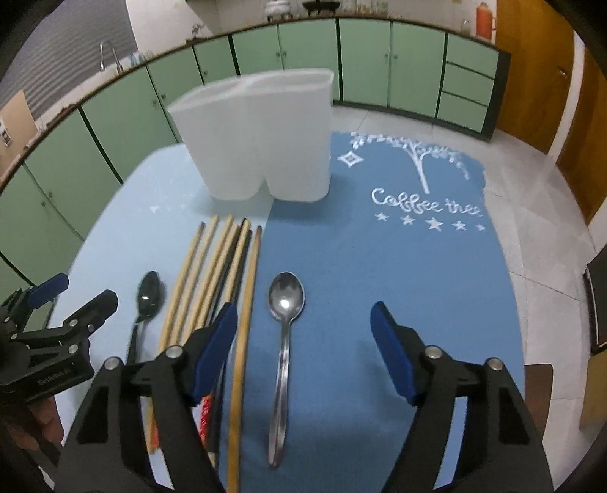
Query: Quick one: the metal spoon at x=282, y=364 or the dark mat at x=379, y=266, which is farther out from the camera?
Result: The more distant is the dark mat.
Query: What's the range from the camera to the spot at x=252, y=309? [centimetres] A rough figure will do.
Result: Looks like 18 cm.
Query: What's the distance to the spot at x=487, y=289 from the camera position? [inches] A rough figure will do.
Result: That's 6 in.
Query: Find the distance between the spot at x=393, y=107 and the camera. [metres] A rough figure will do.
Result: I'd estimate 1.40 m.
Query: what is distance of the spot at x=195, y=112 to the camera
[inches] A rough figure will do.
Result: About 6 in from the camera.
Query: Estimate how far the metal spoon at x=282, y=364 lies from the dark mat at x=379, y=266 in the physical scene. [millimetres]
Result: About 110 mm apart.
